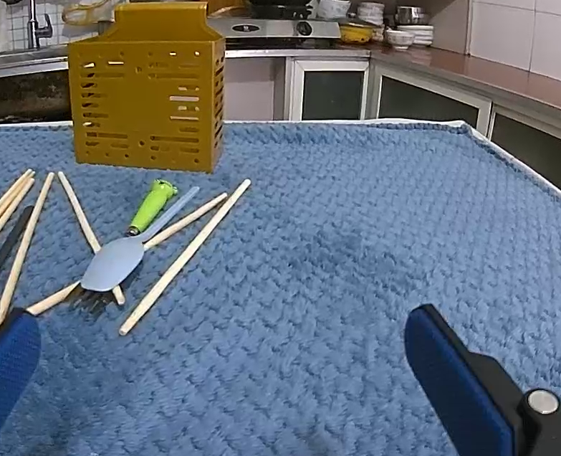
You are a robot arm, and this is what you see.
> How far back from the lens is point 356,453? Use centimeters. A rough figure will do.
18 centimeters.
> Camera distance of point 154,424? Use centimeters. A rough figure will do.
18 centimeters.
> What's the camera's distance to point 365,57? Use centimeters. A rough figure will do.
139 centimeters.
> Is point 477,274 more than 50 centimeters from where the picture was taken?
No.
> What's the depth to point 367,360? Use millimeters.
232 millimeters.
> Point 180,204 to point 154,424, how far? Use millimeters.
210 millimeters.
